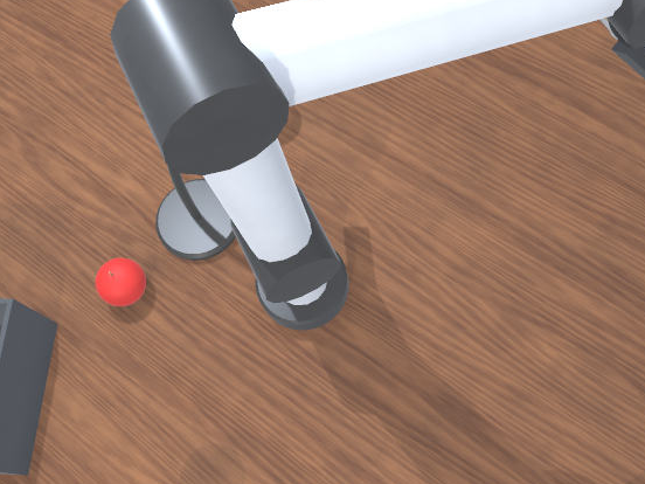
Q1. how far is it the surface at (x=30, y=80) to the surface at (x=200, y=220)
[millimetres]
A1. 391

Q2. In this picture, how far from the camera is the surface at (x=476, y=23)? [millimetres]
A2. 522

Q3. Pick the farther one: the surface at (x=2, y=345) or the surface at (x=30, y=80).
A3. surface at (x=30, y=80)

Q4. What's the distance to the surface at (x=201, y=22) from the camera position? [millimetres]
A4. 474

Q5. Find the distance between the surface at (x=200, y=220) and the camera. [millimetres]
A5. 1008

Q6. Which of these two is further from the camera: the surface at (x=485, y=57), the surface at (x=264, y=233)?
A6. surface at (x=485, y=57)

Q7. Please determine how far apart the surface at (x=485, y=57) and the surface at (x=2, y=345) are. [millimetres]
A7. 767

